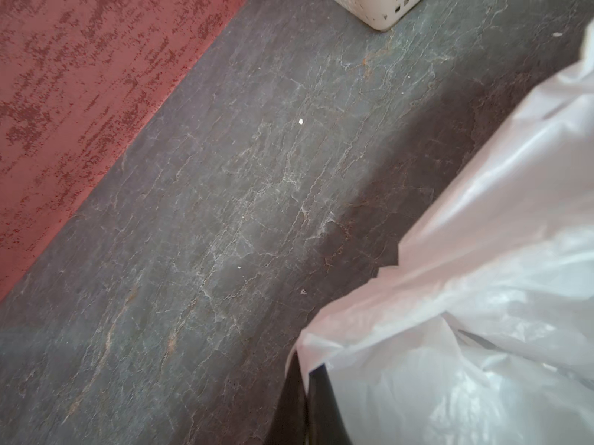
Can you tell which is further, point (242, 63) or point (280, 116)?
point (242, 63)

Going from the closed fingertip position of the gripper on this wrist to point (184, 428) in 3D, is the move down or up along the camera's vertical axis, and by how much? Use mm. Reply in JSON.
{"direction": "down", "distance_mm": 133}

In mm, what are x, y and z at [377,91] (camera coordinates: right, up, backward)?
(86, 130, -260)

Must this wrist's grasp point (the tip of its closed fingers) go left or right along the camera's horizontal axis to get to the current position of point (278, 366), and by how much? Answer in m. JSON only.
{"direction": "left", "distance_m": 0.020}

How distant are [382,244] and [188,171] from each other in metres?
0.29

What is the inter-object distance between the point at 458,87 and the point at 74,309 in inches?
21.72

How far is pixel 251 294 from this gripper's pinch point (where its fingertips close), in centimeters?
16.6

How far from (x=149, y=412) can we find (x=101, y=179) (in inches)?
15.03

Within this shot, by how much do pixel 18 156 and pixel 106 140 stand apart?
0.12m

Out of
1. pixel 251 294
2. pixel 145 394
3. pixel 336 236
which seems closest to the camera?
pixel 336 236

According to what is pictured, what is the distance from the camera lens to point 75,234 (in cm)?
44.7

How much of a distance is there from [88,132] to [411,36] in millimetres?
512

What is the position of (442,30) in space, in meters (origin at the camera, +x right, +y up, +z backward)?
(0.148, 0.183, -0.246)

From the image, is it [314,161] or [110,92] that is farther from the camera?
[110,92]

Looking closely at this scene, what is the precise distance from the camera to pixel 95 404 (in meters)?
0.30

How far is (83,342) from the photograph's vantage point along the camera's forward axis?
0.35 m

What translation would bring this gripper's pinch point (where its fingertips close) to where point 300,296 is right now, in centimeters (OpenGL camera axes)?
(0.0, -1.3, -13.4)

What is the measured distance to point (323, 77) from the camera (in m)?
0.30

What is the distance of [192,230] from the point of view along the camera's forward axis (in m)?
0.32

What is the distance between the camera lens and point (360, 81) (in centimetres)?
27.3

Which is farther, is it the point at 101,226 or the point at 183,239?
the point at 101,226

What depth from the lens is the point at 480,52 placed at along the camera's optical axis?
223mm

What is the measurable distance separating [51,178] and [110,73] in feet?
0.67

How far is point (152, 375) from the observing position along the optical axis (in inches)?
10.96

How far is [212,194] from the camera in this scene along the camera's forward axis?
324mm

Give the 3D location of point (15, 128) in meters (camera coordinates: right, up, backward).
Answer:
(-0.417, 0.131, -0.387)

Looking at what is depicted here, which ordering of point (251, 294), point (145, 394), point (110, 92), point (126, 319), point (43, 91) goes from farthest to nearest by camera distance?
point (110, 92), point (43, 91), point (126, 319), point (145, 394), point (251, 294)
